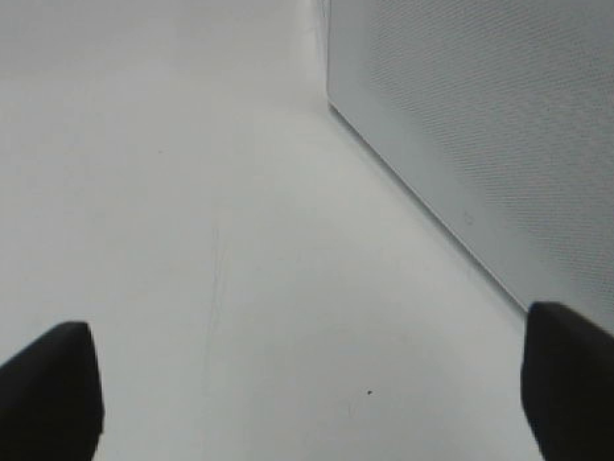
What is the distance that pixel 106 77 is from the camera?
58.0cm

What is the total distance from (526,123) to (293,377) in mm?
198

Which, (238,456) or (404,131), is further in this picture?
(404,131)

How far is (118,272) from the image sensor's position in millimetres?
446

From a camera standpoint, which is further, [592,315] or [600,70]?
[592,315]

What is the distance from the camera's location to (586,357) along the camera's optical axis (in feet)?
0.319

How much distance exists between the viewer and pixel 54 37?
24.35 inches

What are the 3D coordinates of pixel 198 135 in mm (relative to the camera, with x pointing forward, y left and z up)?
(531, 89, 78)

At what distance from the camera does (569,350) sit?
10.3 centimetres

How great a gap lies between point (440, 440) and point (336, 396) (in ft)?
0.207

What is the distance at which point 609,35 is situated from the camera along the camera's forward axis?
0.277 metres

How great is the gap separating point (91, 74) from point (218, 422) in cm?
35.0

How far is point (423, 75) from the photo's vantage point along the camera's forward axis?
16.16 inches

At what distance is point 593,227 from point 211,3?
463 millimetres

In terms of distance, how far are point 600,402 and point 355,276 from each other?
0.348 metres

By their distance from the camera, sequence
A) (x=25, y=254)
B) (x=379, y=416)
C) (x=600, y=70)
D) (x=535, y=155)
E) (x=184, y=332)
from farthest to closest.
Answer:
(x=25, y=254)
(x=184, y=332)
(x=379, y=416)
(x=535, y=155)
(x=600, y=70)

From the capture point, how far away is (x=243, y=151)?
1.706ft

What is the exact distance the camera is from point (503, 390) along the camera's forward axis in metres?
0.390

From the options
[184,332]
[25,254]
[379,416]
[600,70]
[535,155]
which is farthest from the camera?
[25,254]

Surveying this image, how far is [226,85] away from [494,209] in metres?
0.278

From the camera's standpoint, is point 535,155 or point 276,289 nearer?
point 535,155

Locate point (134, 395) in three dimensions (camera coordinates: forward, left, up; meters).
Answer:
(0.391, 0.101, -0.097)

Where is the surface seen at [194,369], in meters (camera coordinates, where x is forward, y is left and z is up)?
(0.401, 0.068, -0.084)
